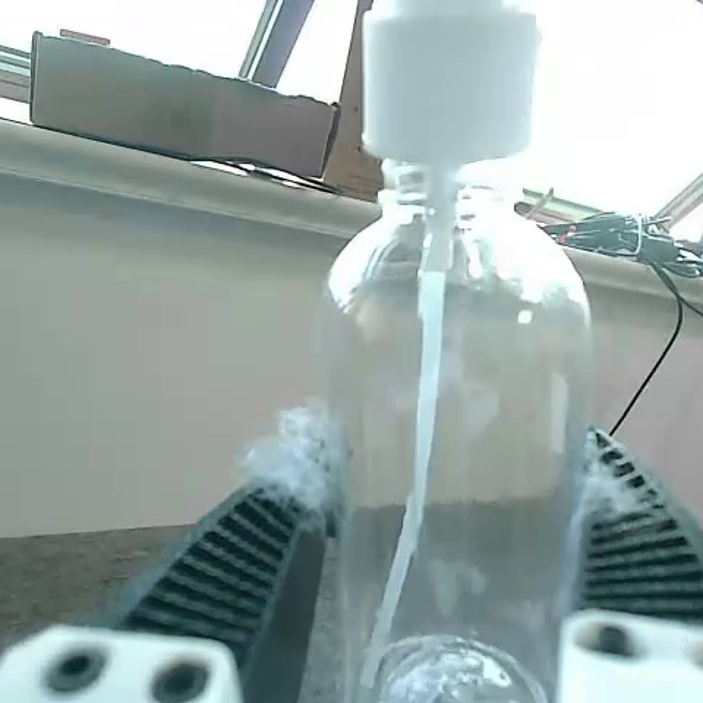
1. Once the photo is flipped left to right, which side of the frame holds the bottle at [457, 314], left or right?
left
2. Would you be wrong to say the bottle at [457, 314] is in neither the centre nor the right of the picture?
yes
